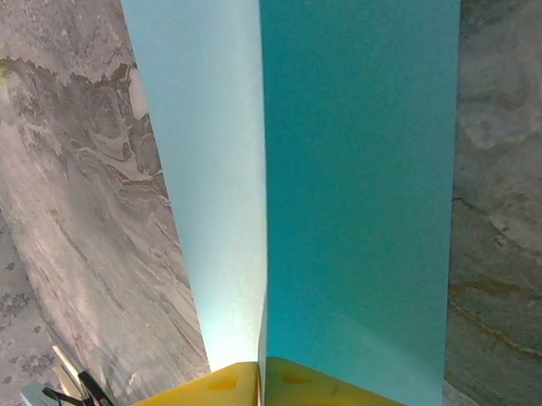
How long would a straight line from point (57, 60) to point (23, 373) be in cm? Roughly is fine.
64

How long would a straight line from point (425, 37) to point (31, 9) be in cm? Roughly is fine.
21

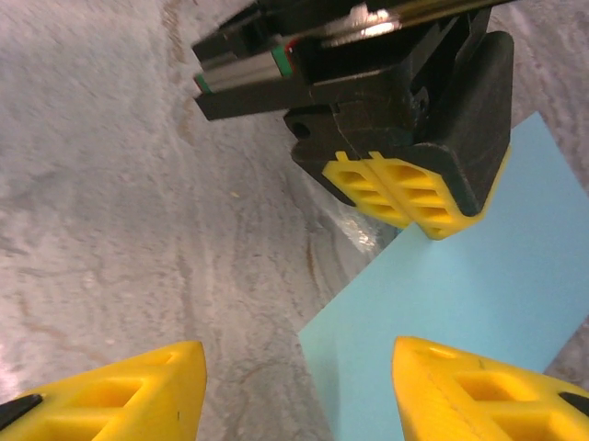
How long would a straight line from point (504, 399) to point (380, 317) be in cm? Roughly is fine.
6

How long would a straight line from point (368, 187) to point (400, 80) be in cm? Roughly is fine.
5

